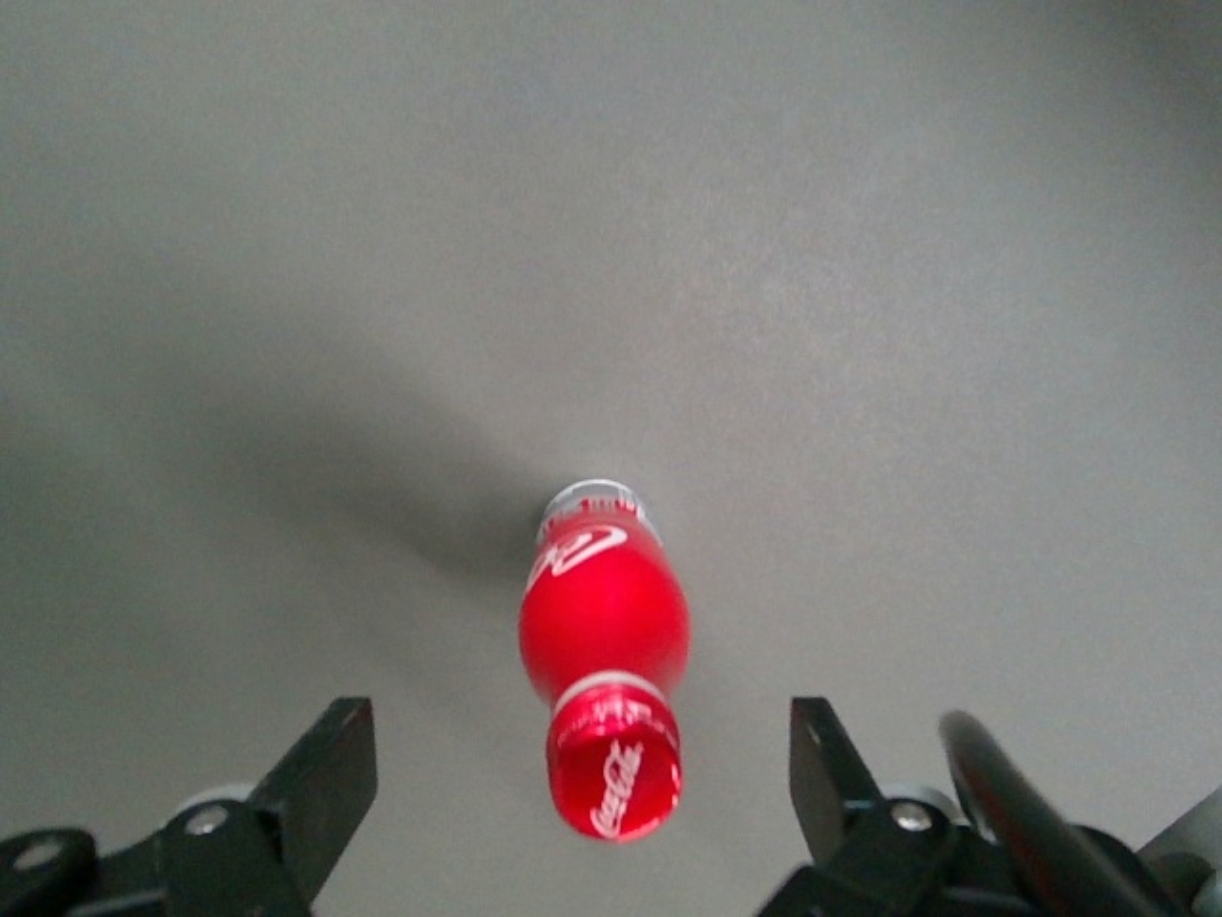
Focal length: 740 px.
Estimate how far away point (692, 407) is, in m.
0.309
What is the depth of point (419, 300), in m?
0.293
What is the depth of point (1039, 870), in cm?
8.5
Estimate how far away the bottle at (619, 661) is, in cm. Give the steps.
Actual span ≈ 3.7 cm
Edges: (524, 661), (686, 661)
Span in pixels = 686 − 524 = 162 px
Distance from the camera = focal length × actual span ÷ span in pixels = 740 × 3.7 ÷ 162 = 16.9 cm
